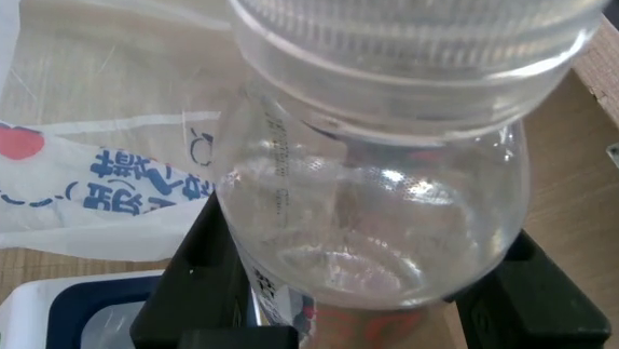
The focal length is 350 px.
Q: So how far away from us is the spot at pixel (194, 5) in this picture?
A: About 29.8 cm.
Q: distance from the spot at pixel (613, 277) to the spot at pixel (15, 143)?
A: About 45.4 cm.
Q: How much farther from the viewer is the spot at pixel (613, 277) than the spot at pixel (15, 143)?
A: About 7.5 cm.
Q: What's the distance to the spot at pixel (125, 295) from the camera position?
A: About 15.0 cm.
Q: How much distance lies between the spot at pixel (125, 295) and the spot at pixel (109, 319), point to point?
A: About 1.2 cm.
Q: Taking depth into account, what's the distance between the spot at pixel (135, 4) and the spot at pixel (148, 205)?
A: About 16.8 cm.
